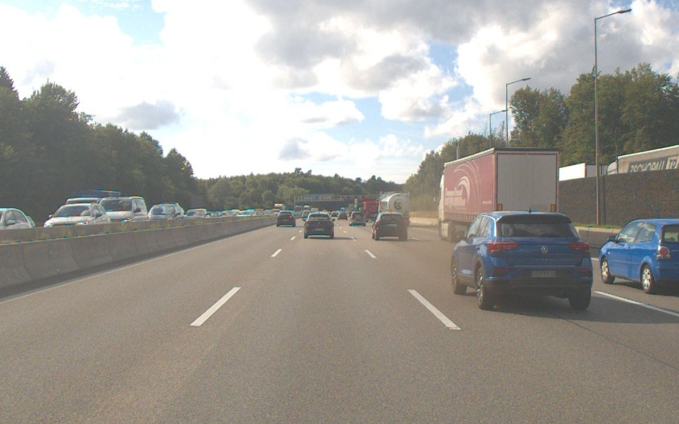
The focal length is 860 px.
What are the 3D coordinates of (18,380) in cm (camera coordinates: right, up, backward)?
(-291, -145, -780)

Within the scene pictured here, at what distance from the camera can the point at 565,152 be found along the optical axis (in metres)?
32.5

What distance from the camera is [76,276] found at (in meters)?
19.7

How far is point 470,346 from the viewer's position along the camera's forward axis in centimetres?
991

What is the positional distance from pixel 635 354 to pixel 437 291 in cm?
743

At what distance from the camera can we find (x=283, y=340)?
10240 millimetres

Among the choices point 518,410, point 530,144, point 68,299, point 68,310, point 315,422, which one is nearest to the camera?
point 315,422

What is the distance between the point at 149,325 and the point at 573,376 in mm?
5845

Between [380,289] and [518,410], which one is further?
[380,289]

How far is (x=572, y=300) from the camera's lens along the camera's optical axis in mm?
12204

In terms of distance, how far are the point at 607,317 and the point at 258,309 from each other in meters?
5.32

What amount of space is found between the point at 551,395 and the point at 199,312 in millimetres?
6889

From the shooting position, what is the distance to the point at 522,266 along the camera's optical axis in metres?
12.2

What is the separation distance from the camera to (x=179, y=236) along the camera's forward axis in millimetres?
36572

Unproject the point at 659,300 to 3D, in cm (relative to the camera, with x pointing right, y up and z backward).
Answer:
(567, -149, -1521)

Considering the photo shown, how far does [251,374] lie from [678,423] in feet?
12.4

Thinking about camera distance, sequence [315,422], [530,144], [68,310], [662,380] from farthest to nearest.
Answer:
[530,144], [68,310], [662,380], [315,422]

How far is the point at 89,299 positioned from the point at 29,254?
3885mm

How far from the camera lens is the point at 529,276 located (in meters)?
12.2

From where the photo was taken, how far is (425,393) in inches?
289

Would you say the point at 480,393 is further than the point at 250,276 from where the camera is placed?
No

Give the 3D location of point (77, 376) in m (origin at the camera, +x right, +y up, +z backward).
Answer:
(-2.43, -1.46, -8.00)

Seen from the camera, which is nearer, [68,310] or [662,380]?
[662,380]
